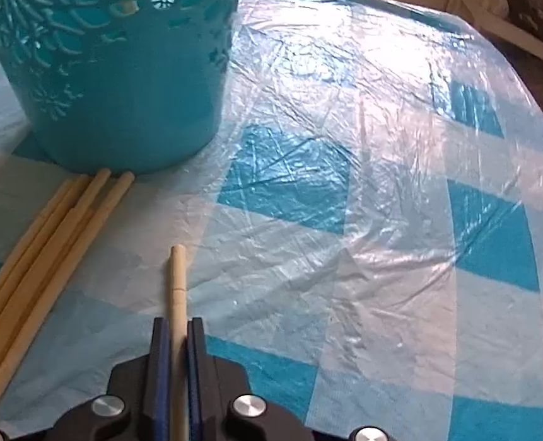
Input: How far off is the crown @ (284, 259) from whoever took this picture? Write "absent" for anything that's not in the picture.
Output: absent
Input: Depth to the point at (388, 350), please.
Output: 134 millimeters
